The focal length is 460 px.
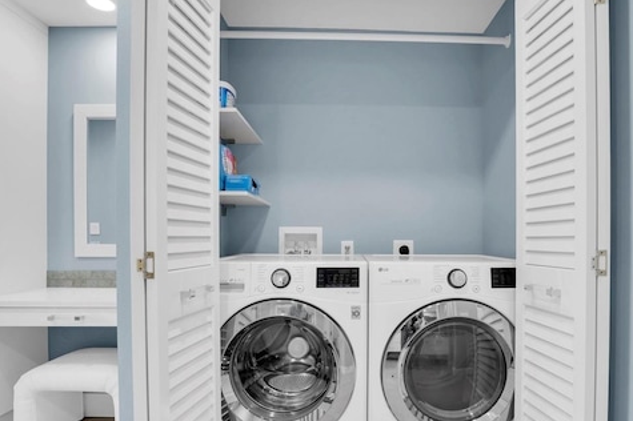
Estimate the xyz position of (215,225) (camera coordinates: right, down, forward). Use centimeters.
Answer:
(-38, 6, 177)

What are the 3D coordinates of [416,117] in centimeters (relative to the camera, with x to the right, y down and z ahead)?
(60, -55, 271)

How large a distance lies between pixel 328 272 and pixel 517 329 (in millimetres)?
793

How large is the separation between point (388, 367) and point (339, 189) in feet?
3.97

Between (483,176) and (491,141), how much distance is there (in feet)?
0.75

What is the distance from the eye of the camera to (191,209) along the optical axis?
1583 mm

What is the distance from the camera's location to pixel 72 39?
300 centimetres

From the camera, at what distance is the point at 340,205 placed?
2.72 metres

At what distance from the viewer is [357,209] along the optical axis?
2.71 meters

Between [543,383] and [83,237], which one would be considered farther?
[83,237]

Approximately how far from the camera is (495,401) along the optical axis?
1780mm

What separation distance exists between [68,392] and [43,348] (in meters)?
0.34

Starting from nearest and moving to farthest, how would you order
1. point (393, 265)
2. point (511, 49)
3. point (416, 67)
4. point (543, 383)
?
point (543, 383)
point (393, 265)
point (511, 49)
point (416, 67)

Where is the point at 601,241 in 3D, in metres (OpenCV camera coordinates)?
(0.87, 0.09, 1.31)

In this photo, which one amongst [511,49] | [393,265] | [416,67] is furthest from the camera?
[416,67]

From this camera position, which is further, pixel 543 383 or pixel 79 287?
pixel 79 287

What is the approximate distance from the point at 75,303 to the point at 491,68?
2541 mm

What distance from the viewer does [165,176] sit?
1.40 m

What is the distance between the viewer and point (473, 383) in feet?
5.99

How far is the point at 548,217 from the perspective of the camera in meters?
1.52

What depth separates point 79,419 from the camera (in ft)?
9.22

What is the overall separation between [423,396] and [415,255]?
928mm

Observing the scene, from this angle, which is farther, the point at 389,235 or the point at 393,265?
the point at 389,235
